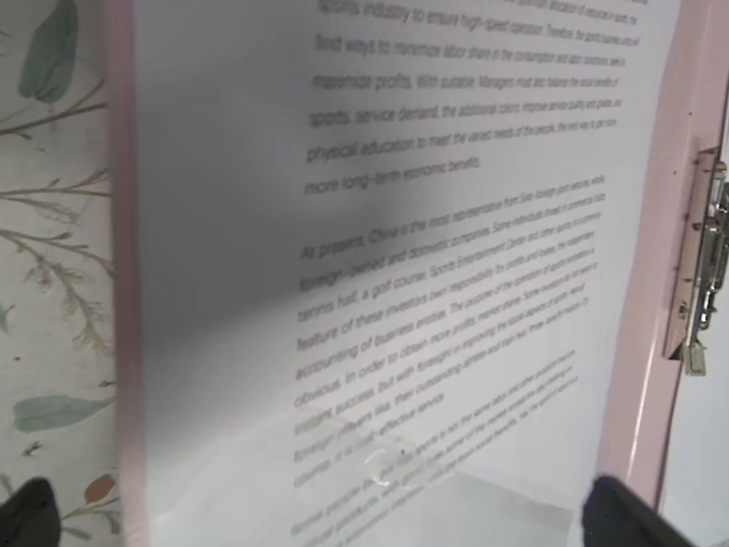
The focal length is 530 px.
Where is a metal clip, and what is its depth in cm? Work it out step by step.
Location: (706, 238)
Endpoints: (684, 368), (721, 161)
Apparent span = sqrt((721 - 684)^2 + (368 - 161)^2) = 210 px
Real span: about 9.2 cm
Depth = focal length * real span / apparent span = 530 * 9.2 / 210 = 23.2 cm
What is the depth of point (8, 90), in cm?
15.6
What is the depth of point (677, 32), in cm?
22.1
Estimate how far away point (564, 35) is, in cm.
17.4
